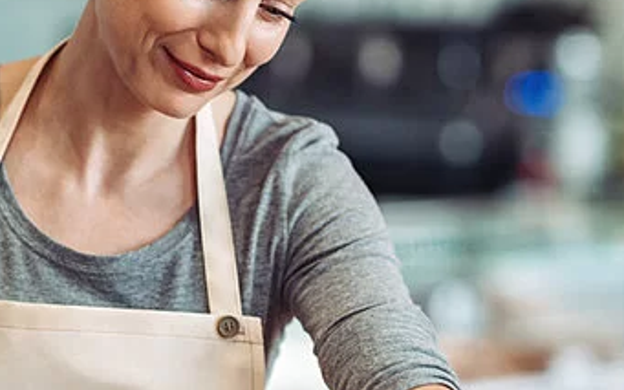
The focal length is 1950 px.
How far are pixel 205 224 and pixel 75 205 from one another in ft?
0.38

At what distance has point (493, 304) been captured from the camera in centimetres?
349

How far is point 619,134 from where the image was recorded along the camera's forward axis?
4.63m

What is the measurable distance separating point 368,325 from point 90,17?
1.23ft

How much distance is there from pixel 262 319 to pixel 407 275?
1.57 m

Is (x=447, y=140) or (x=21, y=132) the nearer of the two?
(x=21, y=132)

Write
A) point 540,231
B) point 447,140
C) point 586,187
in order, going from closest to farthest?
point 540,231 → point 586,187 → point 447,140

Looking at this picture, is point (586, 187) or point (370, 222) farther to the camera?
point (586, 187)

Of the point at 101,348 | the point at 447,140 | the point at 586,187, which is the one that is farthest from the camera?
the point at 447,140

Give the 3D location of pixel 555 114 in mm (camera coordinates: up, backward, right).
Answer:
(221, -5325, 666)

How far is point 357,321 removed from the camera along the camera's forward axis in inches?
62.7

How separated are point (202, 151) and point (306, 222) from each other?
116 millimetres

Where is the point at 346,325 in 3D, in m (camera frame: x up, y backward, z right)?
(-0.11, -1.60, 0.03)

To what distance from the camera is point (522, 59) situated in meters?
5.50

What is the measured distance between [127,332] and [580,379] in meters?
2.06

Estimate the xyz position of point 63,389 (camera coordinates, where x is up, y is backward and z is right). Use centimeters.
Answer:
(-17, -168, -21)

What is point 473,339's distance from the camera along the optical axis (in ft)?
11.3

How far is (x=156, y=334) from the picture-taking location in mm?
1680

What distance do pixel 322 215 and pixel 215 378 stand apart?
17 cm

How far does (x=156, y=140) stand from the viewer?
1.73m

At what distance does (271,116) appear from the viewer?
5.93ft

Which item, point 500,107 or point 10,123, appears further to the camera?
point 500,107

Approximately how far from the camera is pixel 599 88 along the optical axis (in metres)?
5.24
